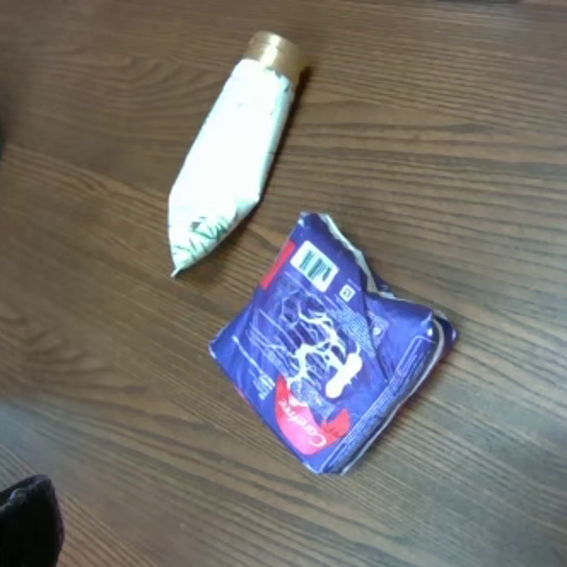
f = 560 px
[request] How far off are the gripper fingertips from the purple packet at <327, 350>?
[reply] From the fingertips, the distance to the purple packet at <327, 350> comes to 249 millimetres.
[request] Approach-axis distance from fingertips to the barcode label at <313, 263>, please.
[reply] Only counting the approach direction, the barcode label at <313, 263> is forward of the fingertip plane by 266 millimetres.
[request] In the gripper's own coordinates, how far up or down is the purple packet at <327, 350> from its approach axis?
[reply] The up/down move of the end effector in its own frame that lines it up with the purple packet at <327, 350> is 98 millimetres down.
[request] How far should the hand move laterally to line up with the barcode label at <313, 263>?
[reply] For the fingers to line up with the barcode label at <313, 263>, the hand should shift 9 millimetres left.
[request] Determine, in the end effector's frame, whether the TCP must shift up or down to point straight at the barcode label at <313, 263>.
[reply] In the gripper's own frame, pointing straight at the barcode label at <313, 263> requires the gripper to move down.
